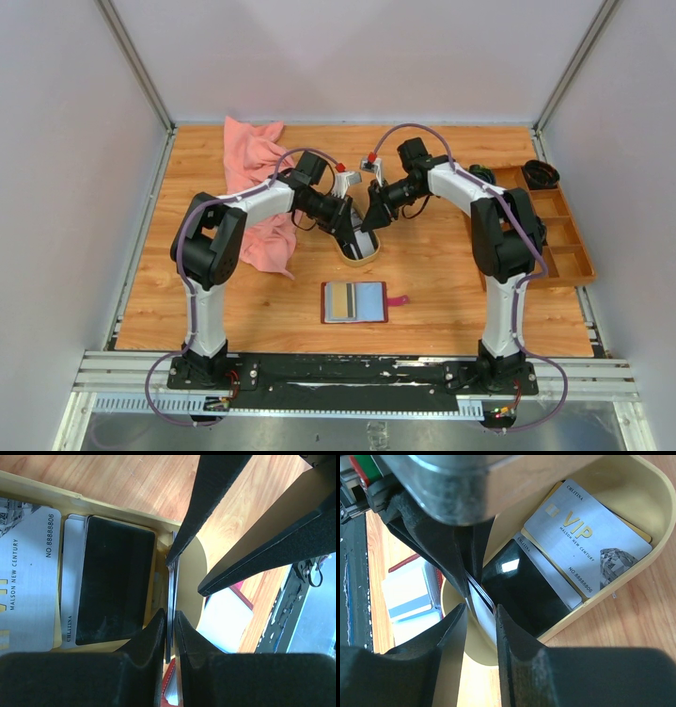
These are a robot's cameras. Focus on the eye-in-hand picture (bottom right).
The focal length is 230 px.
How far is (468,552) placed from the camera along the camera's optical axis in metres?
0.144

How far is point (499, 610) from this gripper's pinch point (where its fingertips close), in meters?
0.023

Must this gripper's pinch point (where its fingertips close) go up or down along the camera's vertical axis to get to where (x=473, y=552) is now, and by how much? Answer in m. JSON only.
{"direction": "up", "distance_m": 0.036}

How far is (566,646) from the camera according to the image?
20.3 cm

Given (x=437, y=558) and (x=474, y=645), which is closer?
(x=437, y=558)

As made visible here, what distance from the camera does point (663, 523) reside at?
163mm

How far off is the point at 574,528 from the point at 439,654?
0.488ft

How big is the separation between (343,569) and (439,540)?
0.421 m

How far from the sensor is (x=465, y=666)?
25.0 centimetres

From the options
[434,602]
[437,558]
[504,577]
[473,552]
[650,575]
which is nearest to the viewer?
[437,558]

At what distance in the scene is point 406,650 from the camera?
0.071m

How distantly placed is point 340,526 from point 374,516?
5.02 inches

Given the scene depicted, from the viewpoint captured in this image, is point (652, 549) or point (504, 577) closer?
point (652, 549)

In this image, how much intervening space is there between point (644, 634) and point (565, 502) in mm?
116

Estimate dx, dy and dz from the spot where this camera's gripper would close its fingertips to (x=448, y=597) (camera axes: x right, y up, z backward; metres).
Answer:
(-0.040, 0.003, -0.070)

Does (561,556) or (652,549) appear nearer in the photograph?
(652,549)

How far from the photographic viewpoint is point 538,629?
0.190 meters

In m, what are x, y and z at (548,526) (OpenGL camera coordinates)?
(0.033, 0.046, -0.192)

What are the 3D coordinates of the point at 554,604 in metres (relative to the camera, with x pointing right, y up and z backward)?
(0.037, -0.018, -0.185)

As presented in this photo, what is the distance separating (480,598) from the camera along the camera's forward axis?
160 millimetres

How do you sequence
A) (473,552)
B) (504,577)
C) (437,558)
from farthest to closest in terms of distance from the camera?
(504,577) > (473,552) > (437,558)

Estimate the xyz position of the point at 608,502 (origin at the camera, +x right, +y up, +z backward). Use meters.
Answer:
(0.080, 0.063, -0.188)

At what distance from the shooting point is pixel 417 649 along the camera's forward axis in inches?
2.87

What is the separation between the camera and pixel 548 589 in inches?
7.42

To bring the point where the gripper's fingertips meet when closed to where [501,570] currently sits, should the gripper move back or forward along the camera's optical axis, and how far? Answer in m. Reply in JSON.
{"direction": "forward", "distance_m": 0.064}

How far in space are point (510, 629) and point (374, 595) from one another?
0.336 metres

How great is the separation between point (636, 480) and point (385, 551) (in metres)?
0.338
